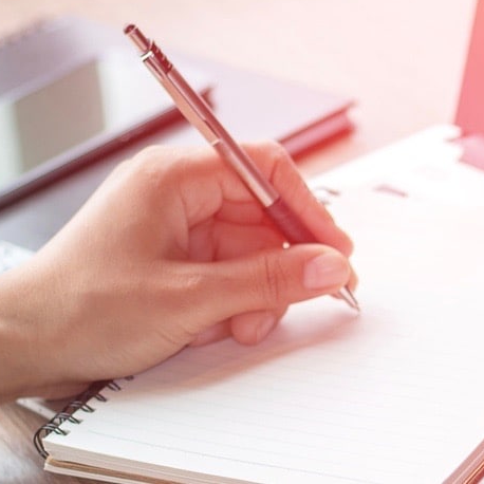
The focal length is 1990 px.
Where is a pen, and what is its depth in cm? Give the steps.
Position in the image: (226, 147)
Edge pixels: (128, 24), (359, 309)
Size in the image = √((359 − 128)² + (309 − 24)²) = 367 px
Physical size ≈ 13.0 cm
Depth = focal length × physical size ÷ size in the image = 1990 × 13.0 ÷ 367 = 70.5 cm
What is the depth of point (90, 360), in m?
0.695
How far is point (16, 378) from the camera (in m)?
0.698
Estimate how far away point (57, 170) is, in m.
0.874
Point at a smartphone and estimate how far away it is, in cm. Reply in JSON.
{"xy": [32, 134], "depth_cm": 90.3}
